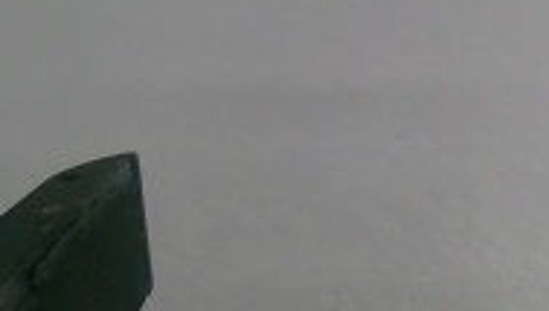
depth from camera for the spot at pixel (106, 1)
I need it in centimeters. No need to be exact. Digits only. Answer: 20
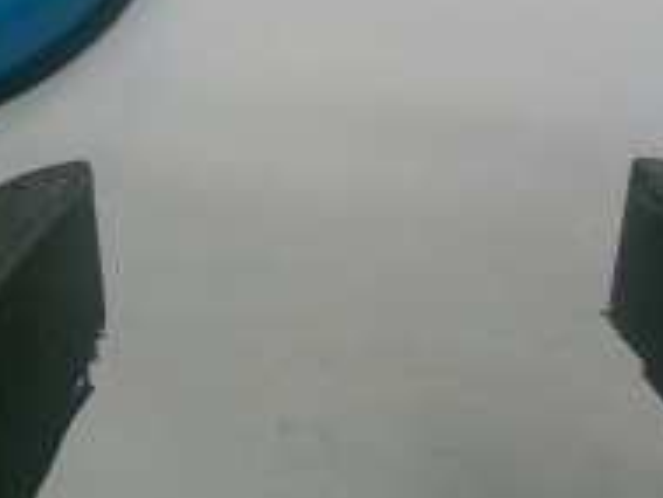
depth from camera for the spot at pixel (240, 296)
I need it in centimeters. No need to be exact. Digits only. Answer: 16
